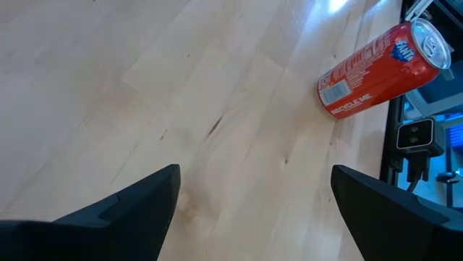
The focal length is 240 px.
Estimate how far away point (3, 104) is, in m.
0.172
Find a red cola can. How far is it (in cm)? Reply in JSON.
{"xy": [402, 59], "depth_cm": 21.0}
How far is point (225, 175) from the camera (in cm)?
22.5
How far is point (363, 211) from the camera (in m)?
0.084
